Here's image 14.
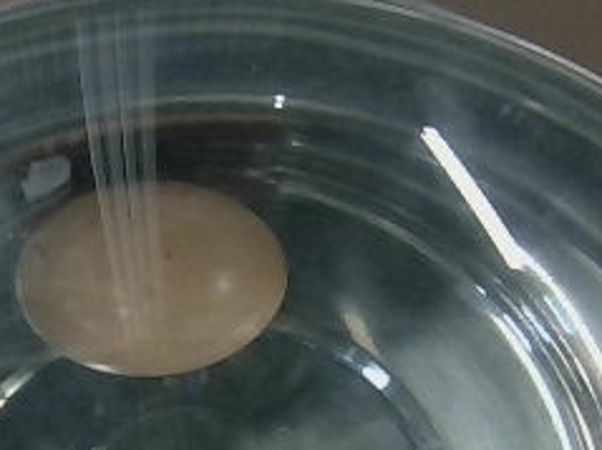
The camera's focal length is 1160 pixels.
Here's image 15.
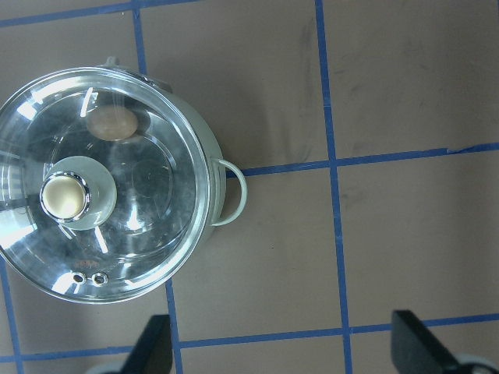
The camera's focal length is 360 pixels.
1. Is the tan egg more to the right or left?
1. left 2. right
1
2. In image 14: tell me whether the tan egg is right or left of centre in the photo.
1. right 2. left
2
